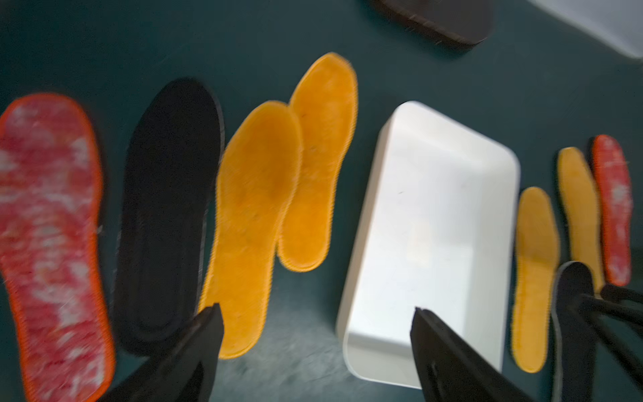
**Does the orange-yellow insole at (537, 232) lie left or right of the jaws?
1) left
2) right**
2

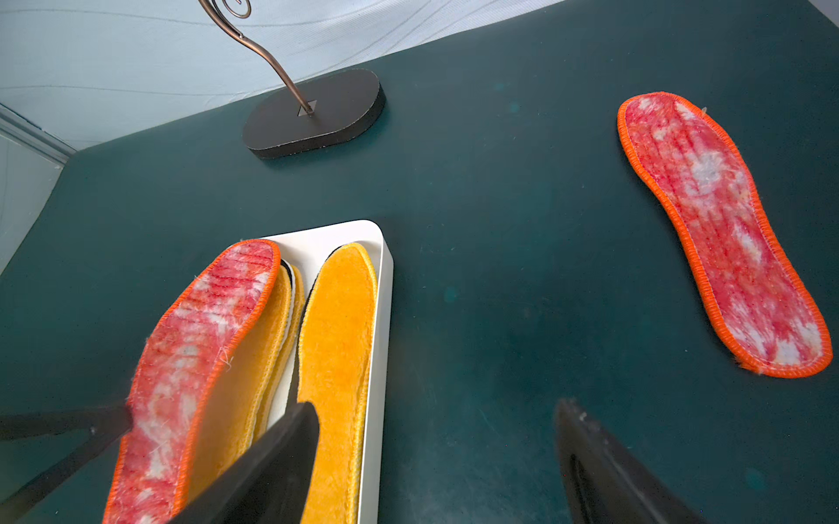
**Does the red white-speckled fabric insole at (764, 315) lie left or right of the jaws?
1) right
2) left**
1

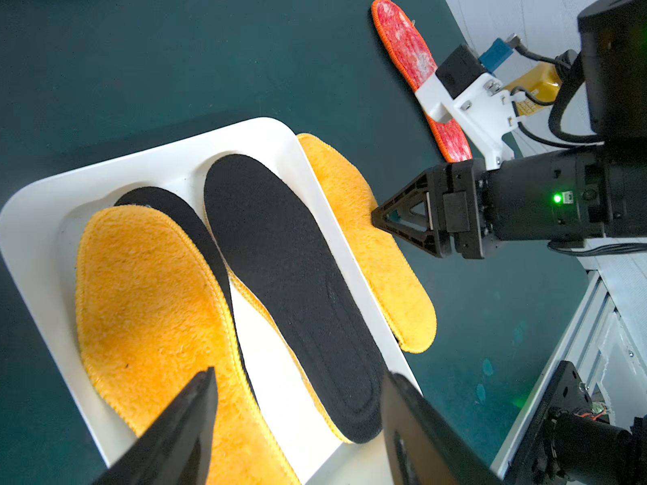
**Does the shallow white plastic tray at (45, 216) lie left or right of the jaws?
1) right
2) left**
2

